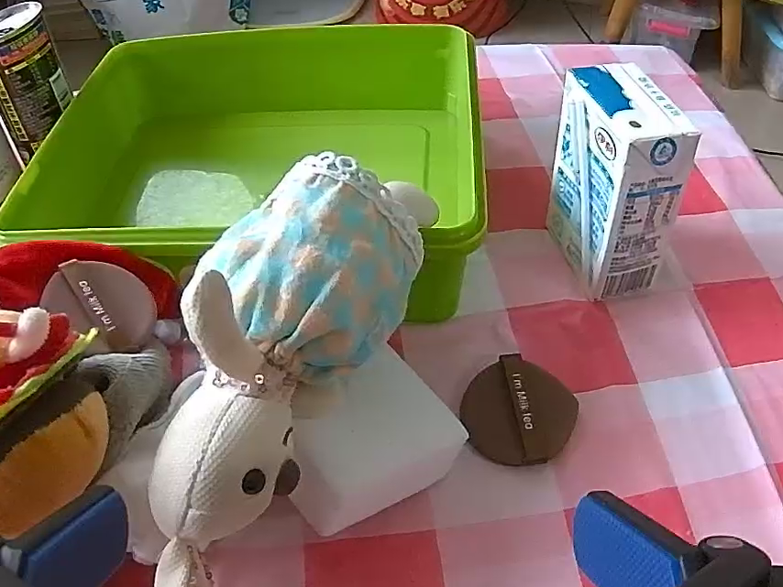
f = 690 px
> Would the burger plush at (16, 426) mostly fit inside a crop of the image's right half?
no
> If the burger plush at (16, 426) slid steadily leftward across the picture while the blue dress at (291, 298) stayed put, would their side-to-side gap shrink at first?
no
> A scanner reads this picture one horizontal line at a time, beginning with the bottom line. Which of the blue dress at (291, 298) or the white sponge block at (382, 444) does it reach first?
the white sponge block
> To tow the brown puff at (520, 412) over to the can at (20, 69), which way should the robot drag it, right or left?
left
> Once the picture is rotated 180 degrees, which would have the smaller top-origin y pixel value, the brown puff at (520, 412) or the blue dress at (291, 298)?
the brown puff
